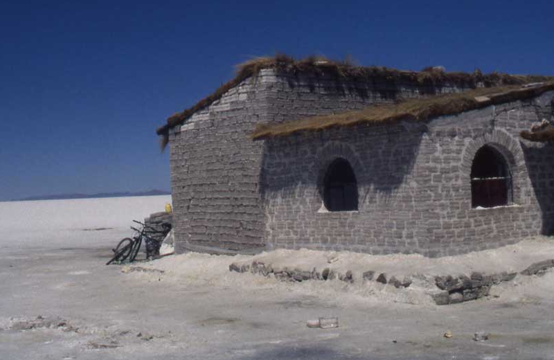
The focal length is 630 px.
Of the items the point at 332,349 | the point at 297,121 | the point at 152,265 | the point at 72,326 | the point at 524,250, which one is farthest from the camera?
the point at 152,265

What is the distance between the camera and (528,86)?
525 inches

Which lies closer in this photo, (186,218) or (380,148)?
(380,148)

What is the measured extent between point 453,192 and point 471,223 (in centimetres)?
71

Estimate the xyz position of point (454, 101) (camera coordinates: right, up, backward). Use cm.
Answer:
(326, 144, -1163)

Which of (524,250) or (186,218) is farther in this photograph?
(186,218)

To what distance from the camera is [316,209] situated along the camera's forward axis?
13915 mm

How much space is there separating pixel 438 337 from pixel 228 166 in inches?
345

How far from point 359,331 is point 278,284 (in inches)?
177

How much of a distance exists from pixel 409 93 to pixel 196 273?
24.1 ft

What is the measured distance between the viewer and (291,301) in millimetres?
11587

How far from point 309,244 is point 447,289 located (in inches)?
165

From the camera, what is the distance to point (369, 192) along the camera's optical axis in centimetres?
1264

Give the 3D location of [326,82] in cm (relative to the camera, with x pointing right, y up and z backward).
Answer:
(124, 245, -1590)

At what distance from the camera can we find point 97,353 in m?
8.21

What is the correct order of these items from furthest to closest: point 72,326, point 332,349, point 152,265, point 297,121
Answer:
point 152,265 > point 297,121 > point 72,326 > point 332,349

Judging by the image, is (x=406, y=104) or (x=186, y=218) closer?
(x=406, y=104)

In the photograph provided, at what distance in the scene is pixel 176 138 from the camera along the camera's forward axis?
17.7 meters

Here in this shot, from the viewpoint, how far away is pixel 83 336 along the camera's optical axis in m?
9.34

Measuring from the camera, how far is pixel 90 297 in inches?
523

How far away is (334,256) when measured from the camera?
43.0 feet

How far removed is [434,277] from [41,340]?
6.27 meters

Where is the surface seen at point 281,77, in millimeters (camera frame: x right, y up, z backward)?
(109, 2472, -15300)
